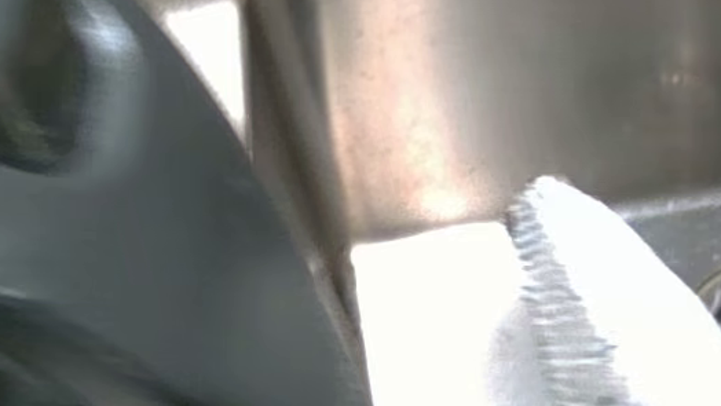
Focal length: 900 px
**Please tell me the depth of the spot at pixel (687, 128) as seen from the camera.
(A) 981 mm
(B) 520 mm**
B

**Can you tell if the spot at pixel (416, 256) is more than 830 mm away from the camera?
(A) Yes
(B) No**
B

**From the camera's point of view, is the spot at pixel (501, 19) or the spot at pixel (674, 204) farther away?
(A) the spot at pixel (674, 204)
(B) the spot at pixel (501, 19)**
A

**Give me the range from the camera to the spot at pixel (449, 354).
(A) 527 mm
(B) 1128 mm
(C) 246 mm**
A

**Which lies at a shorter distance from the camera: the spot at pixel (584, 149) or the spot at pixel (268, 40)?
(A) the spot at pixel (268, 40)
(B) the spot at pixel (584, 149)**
A

